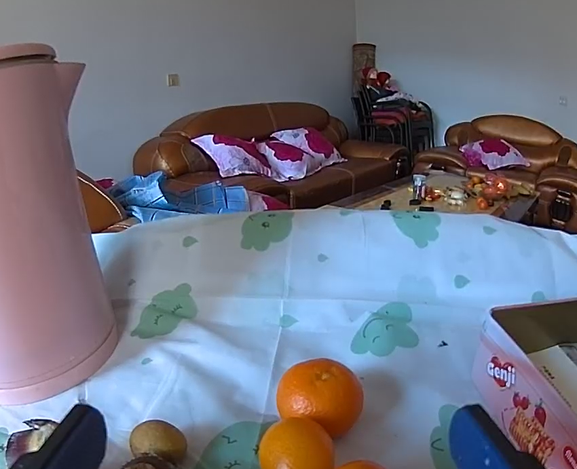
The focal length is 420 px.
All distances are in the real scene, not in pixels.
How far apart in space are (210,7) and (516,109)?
2996mm

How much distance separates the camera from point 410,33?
4.047 m

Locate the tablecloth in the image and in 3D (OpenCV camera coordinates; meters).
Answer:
[288, 272], at (0.000, 0.031, 0.343)

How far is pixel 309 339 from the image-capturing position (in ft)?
0.981

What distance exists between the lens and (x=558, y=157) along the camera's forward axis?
3065mm

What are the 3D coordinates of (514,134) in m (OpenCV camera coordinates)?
(2.063, -0.982, 3.356)

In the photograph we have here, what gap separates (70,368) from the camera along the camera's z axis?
0.806 feet

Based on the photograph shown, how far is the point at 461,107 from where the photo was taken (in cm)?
394.4

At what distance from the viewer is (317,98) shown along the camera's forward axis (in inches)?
156.75

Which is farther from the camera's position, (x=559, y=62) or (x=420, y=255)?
(x=559, y=62)

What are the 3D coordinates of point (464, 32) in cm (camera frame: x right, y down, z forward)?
(181.8, -215.3, 369.8)

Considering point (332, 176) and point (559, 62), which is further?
point (559, 62)

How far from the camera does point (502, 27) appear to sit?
11.331ft

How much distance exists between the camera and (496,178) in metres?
2.000

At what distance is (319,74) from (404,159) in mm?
1250

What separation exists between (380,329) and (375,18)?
4.777 m

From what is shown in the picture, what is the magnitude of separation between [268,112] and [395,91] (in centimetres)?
159.4

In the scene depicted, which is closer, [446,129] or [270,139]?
[270,139]
